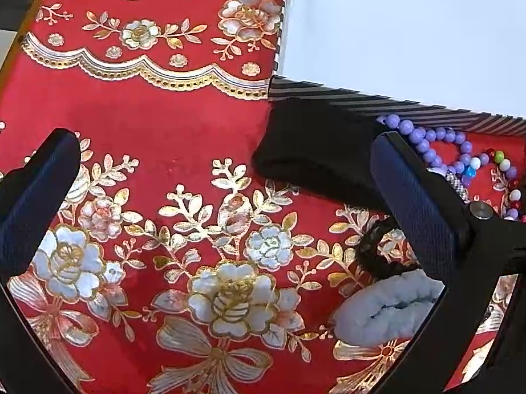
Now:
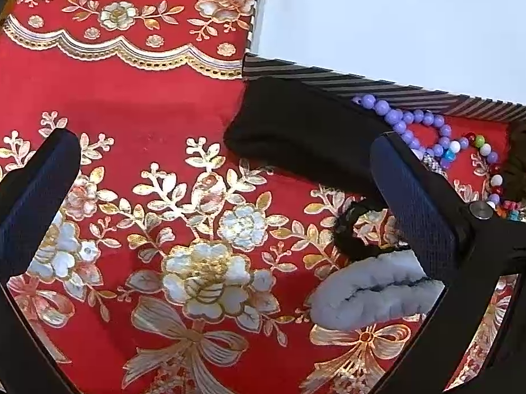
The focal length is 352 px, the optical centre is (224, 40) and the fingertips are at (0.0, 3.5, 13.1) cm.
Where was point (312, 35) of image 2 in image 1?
[336, 54]
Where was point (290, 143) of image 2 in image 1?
[315, 163]
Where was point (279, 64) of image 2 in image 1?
[305, 85]
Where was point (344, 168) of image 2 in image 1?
[368, 187]
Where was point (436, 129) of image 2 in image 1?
[457, 146]
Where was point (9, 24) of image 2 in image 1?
[29, 42]
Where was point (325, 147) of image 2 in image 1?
[351, 168]
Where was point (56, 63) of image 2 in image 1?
[78, 82]
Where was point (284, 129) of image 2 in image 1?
[311, 151]
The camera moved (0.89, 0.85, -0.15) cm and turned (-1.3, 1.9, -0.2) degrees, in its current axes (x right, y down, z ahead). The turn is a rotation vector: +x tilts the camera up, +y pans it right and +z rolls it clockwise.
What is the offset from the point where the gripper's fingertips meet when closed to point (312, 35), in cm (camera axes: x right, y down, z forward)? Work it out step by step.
Same point in image 1: (336, 54)
Lens distortion: too large to triangulate
Depth by eye ≈ 25.6 cm
Right of the camera ≈ 6.6 cm
Down from the camera ≈ -0.4 cm
Offset = (right, down, depth) - fingertips = (6.6, -0.4, 25.6) - (0.0, 3.5, 13.1) = (6.6, -3.9, 12.5) cm
Between the fingers? no
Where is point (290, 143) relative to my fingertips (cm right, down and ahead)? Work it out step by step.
Same point in image 1: (315, 163)
Lens distortion: too large to triangulate
Depth by eye ≈ 18.5 cm
Right of the camera ≈ 3.6 cm
Down from the camera ≈ 5.6 cm
Offset = (right, down, depth) - fingertips = (3.6, 5.6, 18.5) - (0.0, 3.5, 13.1) = (3.6, 2.1, 5.4) cm
Between the fingers? no
